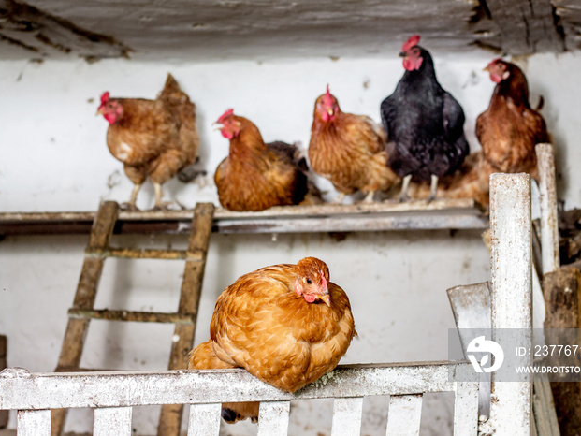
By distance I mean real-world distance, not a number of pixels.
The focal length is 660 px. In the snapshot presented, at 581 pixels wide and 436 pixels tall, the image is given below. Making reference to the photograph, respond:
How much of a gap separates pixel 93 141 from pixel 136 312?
1.20m

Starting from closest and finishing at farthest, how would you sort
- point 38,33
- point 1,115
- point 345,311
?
point 345,311, point 38,33, point 1,115

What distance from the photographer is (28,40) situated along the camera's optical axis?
320cm

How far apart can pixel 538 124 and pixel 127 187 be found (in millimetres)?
2080

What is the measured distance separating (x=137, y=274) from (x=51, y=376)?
7.40 feet

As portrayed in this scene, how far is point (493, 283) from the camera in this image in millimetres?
1456

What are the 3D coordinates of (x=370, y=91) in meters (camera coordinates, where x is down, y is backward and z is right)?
(-0.64, -3.33, 0.41)

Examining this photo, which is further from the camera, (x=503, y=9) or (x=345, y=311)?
(x=503, y=9)

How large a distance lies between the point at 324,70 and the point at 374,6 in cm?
78

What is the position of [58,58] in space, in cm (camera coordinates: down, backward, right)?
(-85, -353, -124)

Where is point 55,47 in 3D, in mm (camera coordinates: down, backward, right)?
(-859, -3329, -1181)

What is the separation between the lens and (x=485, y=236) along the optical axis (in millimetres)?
2345

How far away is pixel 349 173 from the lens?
291cm

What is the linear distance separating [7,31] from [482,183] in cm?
227

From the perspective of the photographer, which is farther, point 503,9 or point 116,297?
point 116,297

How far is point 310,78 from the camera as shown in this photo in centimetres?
339

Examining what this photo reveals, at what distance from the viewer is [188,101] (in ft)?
10.7

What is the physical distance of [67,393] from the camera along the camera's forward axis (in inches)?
52.1

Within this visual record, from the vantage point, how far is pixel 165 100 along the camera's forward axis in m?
3.18

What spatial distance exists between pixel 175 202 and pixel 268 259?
56 centimetres

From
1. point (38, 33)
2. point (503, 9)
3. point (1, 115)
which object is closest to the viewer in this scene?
point (503, 9)

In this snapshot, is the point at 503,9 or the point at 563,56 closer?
the point at 503,9

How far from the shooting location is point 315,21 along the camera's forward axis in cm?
283
